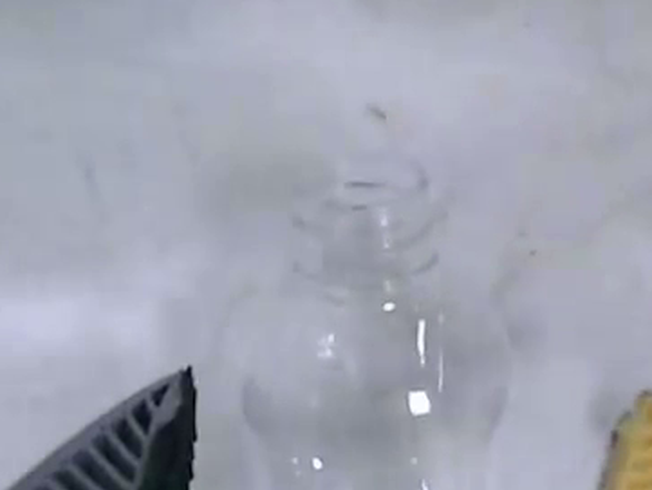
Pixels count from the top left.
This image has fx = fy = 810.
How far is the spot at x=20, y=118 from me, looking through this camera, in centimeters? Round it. Around 13 centimeters.
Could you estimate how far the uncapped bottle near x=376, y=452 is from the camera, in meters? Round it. Around 0.16 meters.
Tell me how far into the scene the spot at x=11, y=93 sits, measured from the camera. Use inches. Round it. Around 5 inches.
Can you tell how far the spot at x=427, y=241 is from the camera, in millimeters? Around 143 millimeters.
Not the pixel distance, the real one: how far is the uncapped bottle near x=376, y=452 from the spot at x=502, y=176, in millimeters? Around 61 millimeters.
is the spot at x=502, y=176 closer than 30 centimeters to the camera Yes.
